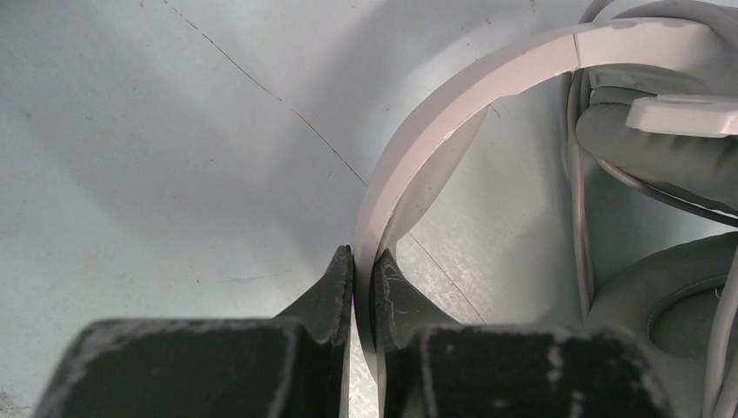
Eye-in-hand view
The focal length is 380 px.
Query: Is the ear cup at [685, 165] less than 200 mm from where the fingers end? Write 1 for yes and 0 for no.
Result: 1
